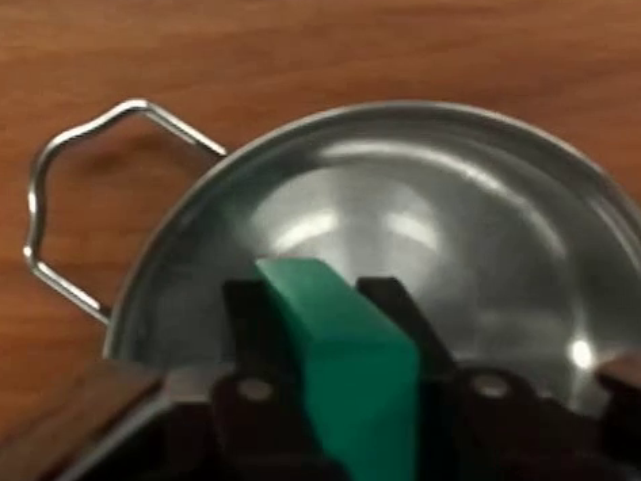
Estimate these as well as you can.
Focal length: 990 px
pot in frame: True.
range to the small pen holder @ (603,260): Small pen holder not found.
